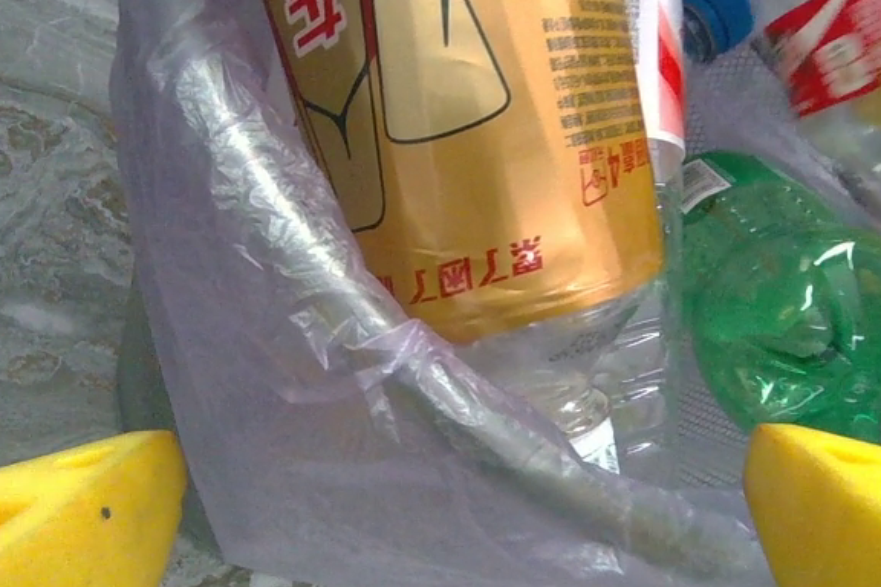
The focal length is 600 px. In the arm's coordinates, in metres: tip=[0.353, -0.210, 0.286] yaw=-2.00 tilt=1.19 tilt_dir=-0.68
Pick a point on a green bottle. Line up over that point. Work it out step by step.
Green bottle: at (797, 312)
Going straight down, the gripper lands: below the picture
Gap right in the picture: about 0.093 m
Gap up in the picture: about 0.049 m
Picture right, in the arm's axes = (cos(yaw), sin(yaw)) = (cos(-2.00), sin(-2.00)) = (-0.416, -0.909)
Picture up, in the arm's axes = (-sin(yaw), cos(yaw)) = (0.909, -0.416)
Move = gap right * picture right + gap up * picture up = 0.093 * (-0.416, -0.909) + 0.049 * (0.909, -0.416) = (0.006, -0.105) m
Goal = tip + move = (0.353, -0.210) + (0.006, -0.105) = (0.359, -0.315) m
Distance to move = sqrt(0.006^2 + (-0.105)^2) = 0.105 m
Lined up before the move (within 0.02 m)? 0.105 >= 0.02, so no
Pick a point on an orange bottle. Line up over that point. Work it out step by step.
Orange bottle: at (476, 98)
Going straight down, the gripper lands: below the picture
Gap right in the picture: about -0.016 m
Gap up in the picture: about 0.044 m
Picture right, in the arm's axes = (cos(yaw), sin(yaw)) = (cos(-2.00), sin(-2.00)) = (-0.416, -0.909)
Picture up, in the arm's axes = (-sin(yaw), cos(yaw)) = (0.909, -0.416)
Move = gap right * picture right + gap up * picture up = -0.016 * (-0.416, -0.909) + 0.044 * (0.909, -0.416) = (0.047, -0.004) m
Goal = tip + move = (0.353, -0.210) + (0.047, -0.004) = (0.400, -0.214) m
Distance to move = sqrt(0.047^2 + (-0.004)^2) = 0.047 m
Lined up before the move (within 0.02 m)? 0.047 >= 0.02, so no
